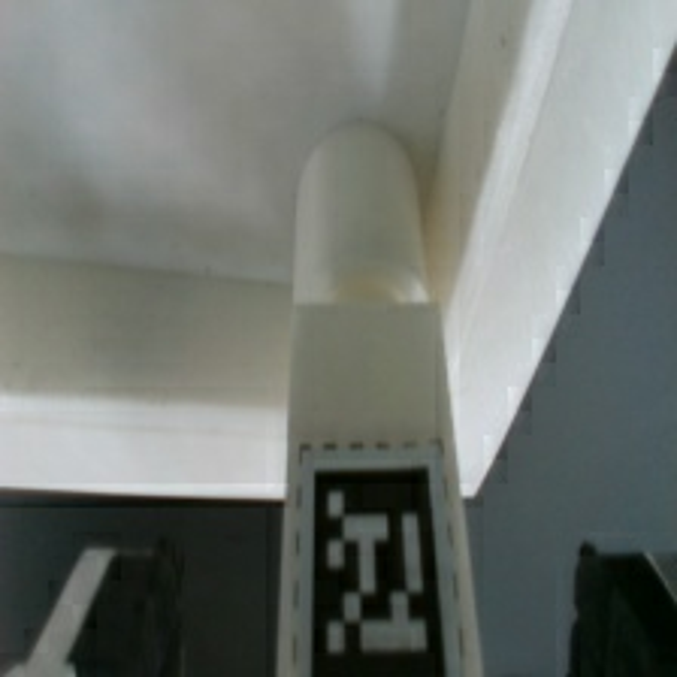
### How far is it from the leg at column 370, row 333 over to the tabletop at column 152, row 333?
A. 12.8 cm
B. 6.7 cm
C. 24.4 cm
B.

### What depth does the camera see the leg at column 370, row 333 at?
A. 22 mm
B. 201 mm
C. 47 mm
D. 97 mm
D.

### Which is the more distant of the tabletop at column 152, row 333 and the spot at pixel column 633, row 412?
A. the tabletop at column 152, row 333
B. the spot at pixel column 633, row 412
B.

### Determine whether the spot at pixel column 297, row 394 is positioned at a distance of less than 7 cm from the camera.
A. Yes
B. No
B.

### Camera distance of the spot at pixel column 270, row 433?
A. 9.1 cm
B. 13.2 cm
B.

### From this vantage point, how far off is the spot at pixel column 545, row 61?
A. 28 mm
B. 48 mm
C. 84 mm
C.

